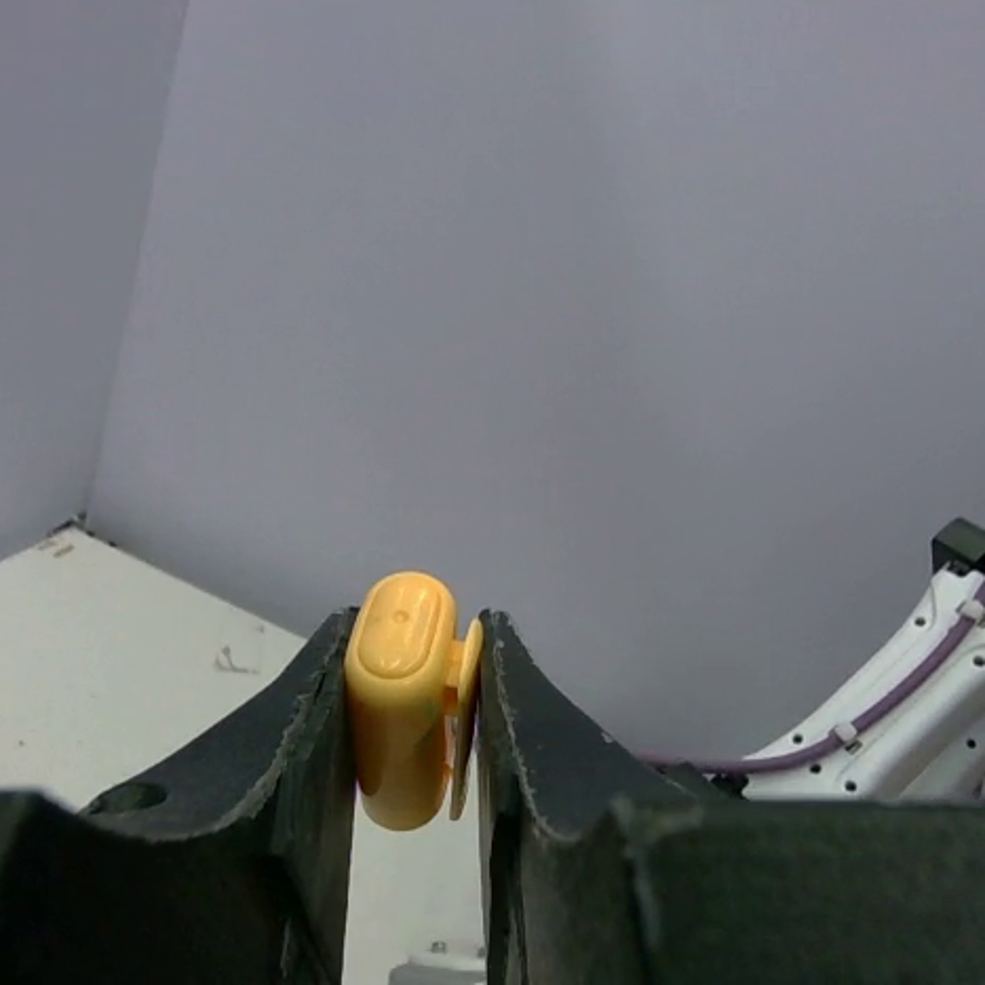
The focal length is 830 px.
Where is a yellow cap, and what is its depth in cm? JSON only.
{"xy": [412, 678], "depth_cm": 11.2}
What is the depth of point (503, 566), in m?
0.865
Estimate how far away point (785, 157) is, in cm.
69.7
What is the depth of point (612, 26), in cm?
70.2
